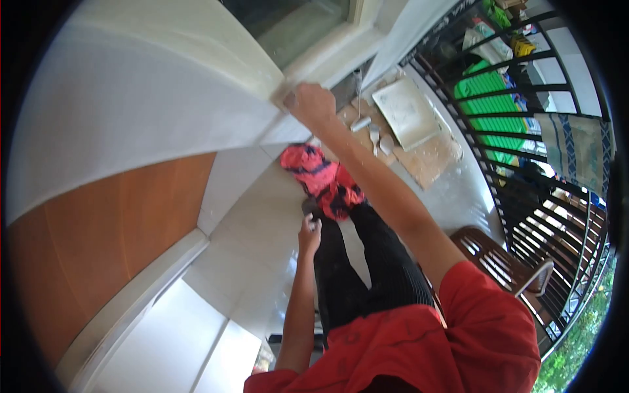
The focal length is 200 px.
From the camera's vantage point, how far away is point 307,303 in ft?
1.404

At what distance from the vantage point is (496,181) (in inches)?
40.53

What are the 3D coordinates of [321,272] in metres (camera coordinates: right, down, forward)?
(0.023, 0.249, 0.735)

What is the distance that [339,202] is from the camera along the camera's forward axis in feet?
3.592

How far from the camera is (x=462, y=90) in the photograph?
78.9cm

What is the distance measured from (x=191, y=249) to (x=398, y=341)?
132.9 centimetres

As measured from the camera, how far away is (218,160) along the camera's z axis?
1088 millimetres

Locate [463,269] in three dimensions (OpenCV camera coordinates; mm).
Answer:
(183, 77, 191)

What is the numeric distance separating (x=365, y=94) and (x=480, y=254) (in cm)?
112.2

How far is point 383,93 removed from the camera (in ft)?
2.972

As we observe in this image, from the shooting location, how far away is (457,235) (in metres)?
1.162

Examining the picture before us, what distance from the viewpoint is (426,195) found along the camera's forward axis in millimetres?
1115

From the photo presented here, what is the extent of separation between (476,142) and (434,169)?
1.230 feet

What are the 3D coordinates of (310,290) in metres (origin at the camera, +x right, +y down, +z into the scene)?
(-0.011, 0.202, 0.458)

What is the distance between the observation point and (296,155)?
3.460 ft

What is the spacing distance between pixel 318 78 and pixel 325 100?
3.73 inches

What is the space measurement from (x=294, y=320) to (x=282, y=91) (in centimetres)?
47.0

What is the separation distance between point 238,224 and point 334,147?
1116 mm
